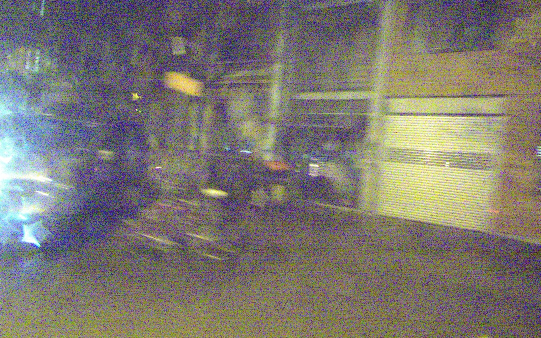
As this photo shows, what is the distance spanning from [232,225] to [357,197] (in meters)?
9.14

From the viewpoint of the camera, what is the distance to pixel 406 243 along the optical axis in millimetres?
7365

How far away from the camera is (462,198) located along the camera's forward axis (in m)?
9.97

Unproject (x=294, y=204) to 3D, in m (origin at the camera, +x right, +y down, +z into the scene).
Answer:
(0.75, 1.07, 10.45)

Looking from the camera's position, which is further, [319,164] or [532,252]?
[319,164]

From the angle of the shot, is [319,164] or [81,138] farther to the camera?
[319,164]

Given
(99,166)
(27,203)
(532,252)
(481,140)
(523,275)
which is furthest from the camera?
(481,140)

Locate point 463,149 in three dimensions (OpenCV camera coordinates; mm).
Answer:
(5632, -542, 10052)

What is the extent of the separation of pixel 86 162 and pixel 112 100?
14.2 metres

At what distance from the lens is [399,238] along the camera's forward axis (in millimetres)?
7830

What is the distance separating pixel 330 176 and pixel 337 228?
4.00m

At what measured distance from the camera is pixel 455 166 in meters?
10.1

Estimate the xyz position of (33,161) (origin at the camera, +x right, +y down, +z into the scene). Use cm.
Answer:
(-313, -10, 425)

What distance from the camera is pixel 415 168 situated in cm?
1066

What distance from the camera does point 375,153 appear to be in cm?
1100

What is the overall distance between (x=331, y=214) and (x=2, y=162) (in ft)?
25.9

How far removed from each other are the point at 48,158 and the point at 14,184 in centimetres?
57

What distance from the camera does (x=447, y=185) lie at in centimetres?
1017

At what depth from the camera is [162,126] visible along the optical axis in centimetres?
1560

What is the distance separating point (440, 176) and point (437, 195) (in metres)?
0.57

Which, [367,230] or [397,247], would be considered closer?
[397,247]

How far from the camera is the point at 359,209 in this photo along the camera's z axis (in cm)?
1147

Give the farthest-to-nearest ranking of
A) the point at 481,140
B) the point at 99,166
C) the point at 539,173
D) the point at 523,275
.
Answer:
1. the point at 481,140
2. the point at 539,173
3. the point at 523,275
4. the point at 99,166
